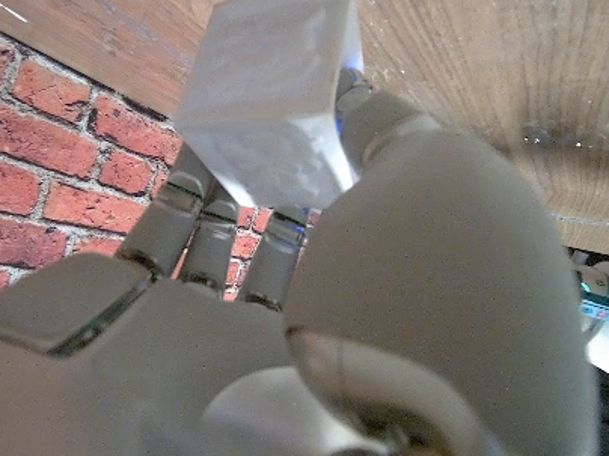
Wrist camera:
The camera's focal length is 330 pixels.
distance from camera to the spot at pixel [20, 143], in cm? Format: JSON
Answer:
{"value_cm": 43.7}
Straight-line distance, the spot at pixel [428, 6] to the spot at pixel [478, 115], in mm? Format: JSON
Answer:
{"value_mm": 121}
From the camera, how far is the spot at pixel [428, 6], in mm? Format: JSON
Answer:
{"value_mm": 176}
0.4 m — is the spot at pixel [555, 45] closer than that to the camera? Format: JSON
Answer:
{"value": true}
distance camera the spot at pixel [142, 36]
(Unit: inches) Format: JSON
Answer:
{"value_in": 11.8}
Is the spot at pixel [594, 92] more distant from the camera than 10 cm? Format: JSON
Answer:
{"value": true}
